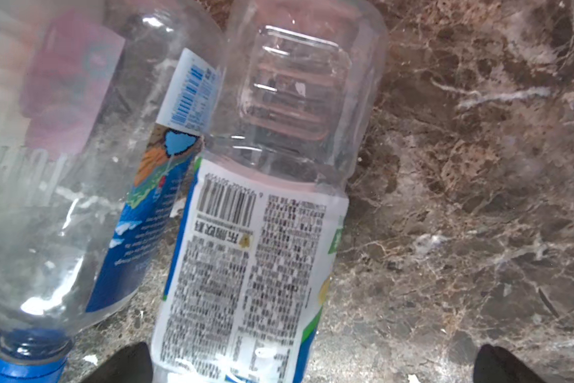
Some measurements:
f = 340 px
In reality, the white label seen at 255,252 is 57 millimetres wide.
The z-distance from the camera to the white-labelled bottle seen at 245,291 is 119 millimetres.
